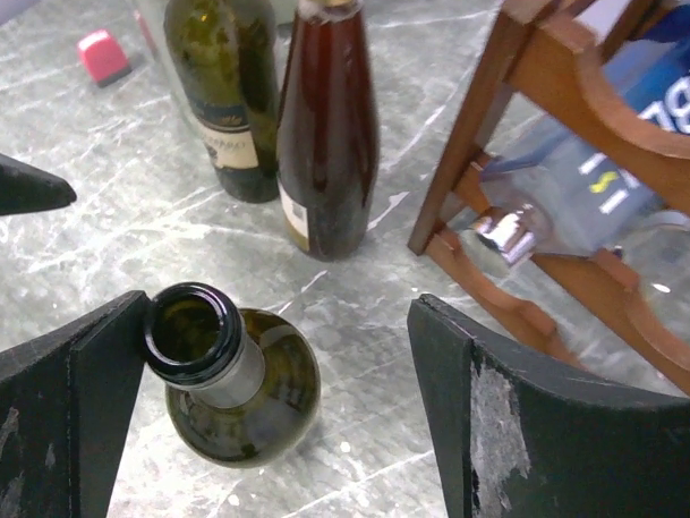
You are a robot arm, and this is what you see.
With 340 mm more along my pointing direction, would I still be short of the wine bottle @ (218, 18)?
no
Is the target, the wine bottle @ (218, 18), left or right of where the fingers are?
left
